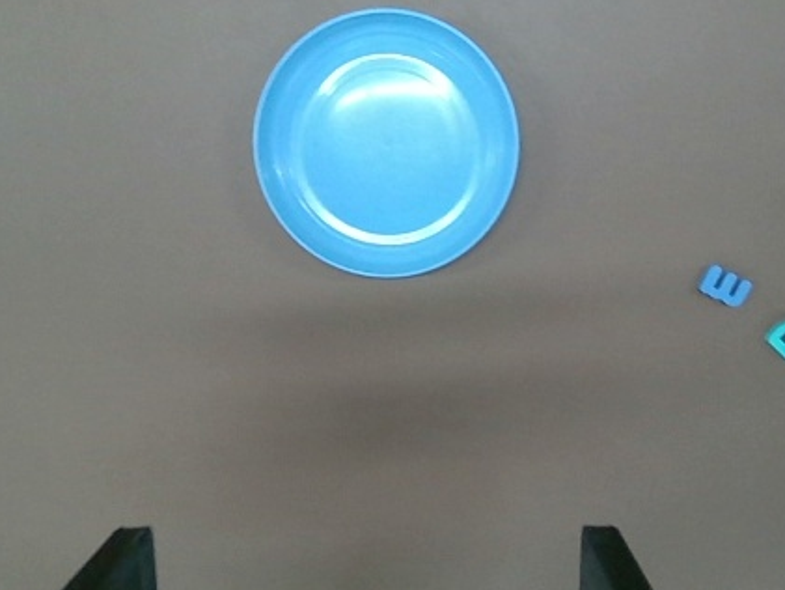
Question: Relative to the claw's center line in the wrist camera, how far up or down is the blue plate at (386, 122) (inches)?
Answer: Up by 5.5 inches

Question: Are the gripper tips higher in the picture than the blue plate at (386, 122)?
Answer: No

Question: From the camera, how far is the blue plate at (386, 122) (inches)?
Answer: 21.6 inches

